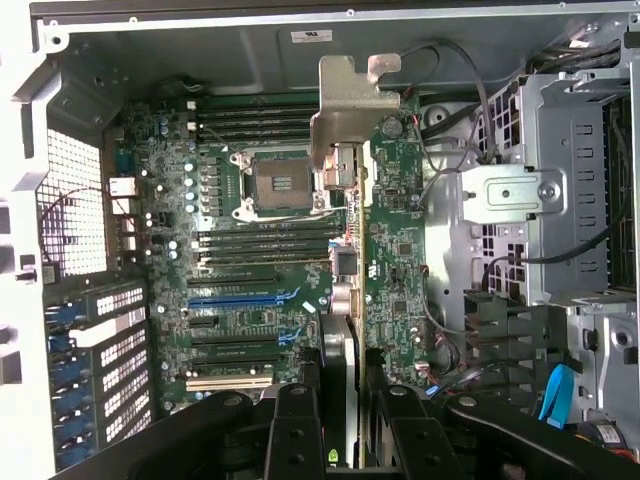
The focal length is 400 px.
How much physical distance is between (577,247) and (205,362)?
1.174 ft

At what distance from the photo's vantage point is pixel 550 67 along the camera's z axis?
12.85 inches

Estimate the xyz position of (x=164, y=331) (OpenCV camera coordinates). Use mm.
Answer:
(-157, 88, 400)

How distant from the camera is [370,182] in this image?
0.351 meters

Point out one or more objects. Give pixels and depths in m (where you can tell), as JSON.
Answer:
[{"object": "empty socket", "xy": [276, 185], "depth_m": 0.396}, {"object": "bracket", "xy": [351, 99]}, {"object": "motherboard", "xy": [250, 260], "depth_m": 0.398}]

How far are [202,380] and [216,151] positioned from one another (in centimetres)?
23.0

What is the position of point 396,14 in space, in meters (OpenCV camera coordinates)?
(0.051, -0.150, 0.254)

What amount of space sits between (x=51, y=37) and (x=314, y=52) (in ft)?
0.595

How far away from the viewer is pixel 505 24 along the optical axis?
0.912ft

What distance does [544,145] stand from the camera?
0.326m

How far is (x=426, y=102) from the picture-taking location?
1.352 feet

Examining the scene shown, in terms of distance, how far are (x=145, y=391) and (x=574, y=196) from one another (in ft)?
1.409

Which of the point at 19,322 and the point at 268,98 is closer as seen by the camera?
the point at 19,322

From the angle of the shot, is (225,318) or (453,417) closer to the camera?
(453,417)

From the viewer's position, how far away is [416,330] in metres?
0.405

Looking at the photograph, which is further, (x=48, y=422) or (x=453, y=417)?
(x=48, y=422)

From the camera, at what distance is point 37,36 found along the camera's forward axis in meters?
0.247

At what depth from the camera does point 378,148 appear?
15.76 inches
